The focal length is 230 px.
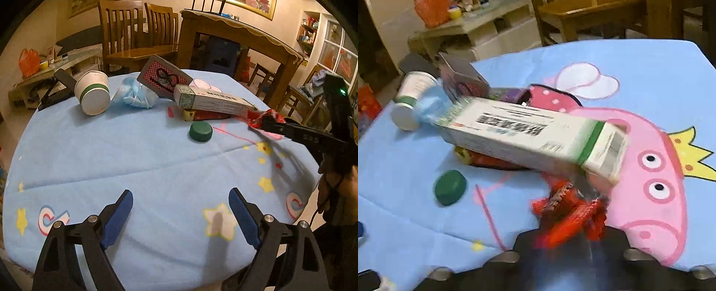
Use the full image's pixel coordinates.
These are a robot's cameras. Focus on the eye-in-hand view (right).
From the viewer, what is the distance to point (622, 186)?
15.2 cm

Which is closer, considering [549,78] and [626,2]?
[549,78]

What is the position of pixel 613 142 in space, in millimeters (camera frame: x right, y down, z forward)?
(52, -2, 152)

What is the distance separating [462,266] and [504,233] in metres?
0.041

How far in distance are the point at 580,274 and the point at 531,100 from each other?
0.617 feet

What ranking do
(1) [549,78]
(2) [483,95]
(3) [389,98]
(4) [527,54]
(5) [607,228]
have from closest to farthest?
(5) [607,228]
(2) [483,95]
(1) [549,78]
(4) [527,54]
(3) [389,98]

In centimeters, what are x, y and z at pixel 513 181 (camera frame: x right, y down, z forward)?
(-2.0, 2.9, 18.6)

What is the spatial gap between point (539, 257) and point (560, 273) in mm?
53

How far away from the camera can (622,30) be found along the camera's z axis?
117.5cm

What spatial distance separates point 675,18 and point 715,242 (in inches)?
32.84

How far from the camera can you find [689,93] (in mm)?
199

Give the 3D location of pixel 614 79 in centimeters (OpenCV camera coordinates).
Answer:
(8.9, -7.8, 24.8)

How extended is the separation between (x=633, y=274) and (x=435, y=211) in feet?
0.582

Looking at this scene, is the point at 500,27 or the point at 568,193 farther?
the point at 500,27

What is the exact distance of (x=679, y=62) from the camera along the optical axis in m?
0.242

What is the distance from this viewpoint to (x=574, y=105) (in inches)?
9.13

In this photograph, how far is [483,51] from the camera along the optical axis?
1296 mm

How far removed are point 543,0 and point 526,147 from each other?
1.088 metres

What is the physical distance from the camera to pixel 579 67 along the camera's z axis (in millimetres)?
285

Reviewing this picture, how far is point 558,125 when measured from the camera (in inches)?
6.69

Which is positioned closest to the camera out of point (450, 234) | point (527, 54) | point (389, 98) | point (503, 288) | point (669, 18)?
point (503, 288)

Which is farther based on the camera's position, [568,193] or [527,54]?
[527,54]

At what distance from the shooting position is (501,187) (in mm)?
184
